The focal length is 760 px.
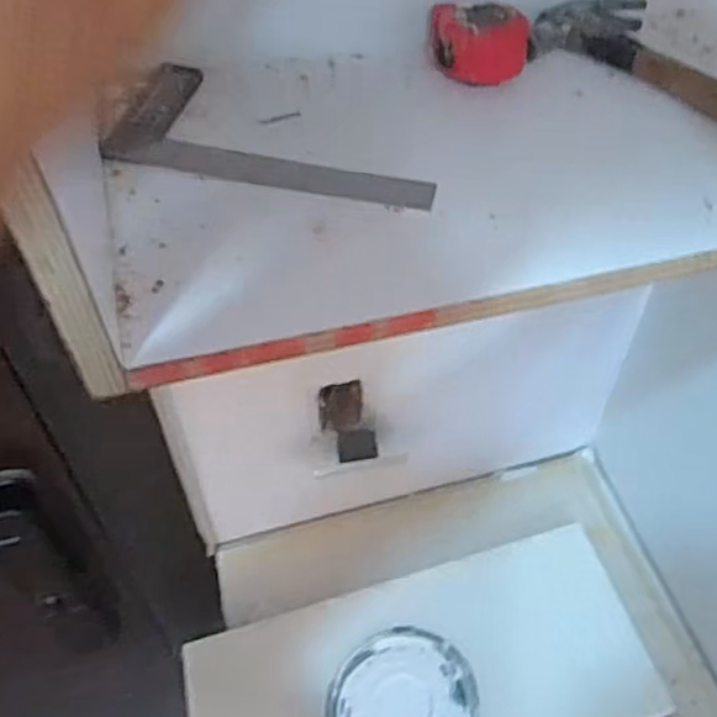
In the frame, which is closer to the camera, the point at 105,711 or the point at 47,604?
the point at 47,604

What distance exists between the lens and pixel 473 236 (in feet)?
1.437

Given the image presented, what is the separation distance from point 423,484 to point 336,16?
720mm

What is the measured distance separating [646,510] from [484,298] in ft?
2.535

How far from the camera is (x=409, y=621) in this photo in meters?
0.952

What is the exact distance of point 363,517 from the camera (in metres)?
1.105

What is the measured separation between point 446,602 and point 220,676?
28.4 centimetres

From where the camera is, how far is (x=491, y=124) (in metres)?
0.502

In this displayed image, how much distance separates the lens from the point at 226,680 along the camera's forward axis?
3.056ft

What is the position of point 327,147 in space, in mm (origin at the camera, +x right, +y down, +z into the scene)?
(-19, -135, 487)

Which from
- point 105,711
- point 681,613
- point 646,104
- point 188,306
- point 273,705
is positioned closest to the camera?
point 188,306

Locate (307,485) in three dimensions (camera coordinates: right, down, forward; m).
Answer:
(-0.068, 0.179, 1.085)

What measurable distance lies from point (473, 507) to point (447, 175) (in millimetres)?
751

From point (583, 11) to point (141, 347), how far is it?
413mm

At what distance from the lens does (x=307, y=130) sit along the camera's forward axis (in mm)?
499

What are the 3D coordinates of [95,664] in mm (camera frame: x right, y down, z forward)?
(-509, 599, 1555)

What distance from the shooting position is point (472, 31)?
0.493 m

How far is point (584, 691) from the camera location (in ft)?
2.932

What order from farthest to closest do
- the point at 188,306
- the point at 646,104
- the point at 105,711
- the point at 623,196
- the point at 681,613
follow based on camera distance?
1. the point at 105,711
2. the point at 681,613
3. the point at 646,104
4. the point at 623,196
5. the point at 188,306

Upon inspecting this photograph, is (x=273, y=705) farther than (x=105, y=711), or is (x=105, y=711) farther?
(x=105, y=711)

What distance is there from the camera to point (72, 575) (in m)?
1.032

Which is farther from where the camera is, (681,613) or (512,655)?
(681,613)

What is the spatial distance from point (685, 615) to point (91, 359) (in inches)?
36.40
